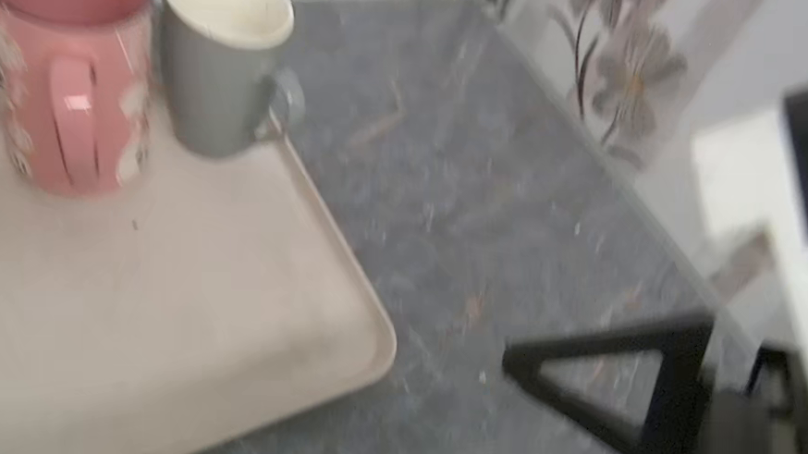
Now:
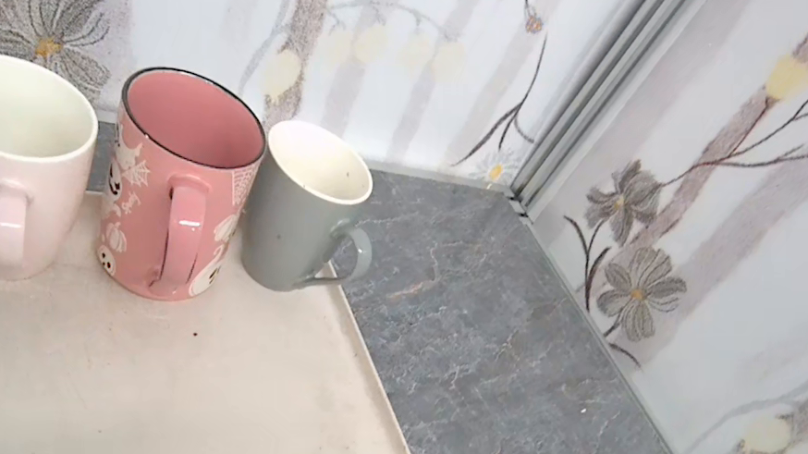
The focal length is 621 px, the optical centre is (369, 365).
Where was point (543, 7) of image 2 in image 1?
out of view
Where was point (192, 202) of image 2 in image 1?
[75, 77]
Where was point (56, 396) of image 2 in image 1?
out of view
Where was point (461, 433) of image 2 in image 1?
[441, 277]
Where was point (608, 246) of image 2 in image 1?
[598, 35]
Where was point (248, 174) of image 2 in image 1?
[139, 30]
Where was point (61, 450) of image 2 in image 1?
[10, 373]
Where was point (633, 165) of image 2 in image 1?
out of view
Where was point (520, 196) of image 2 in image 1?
out of view
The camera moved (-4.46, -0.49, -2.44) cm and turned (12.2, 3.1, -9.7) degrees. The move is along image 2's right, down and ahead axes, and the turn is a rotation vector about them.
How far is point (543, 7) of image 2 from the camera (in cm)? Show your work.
In image 1: out of view, so can't triangulate
Depth ~ 67.9 cm
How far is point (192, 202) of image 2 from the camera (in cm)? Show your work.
In image 1: (75, 77)
Lens distortion: small, but non-square pixels can throw off triangulation
Depth ~ 34.2 cm
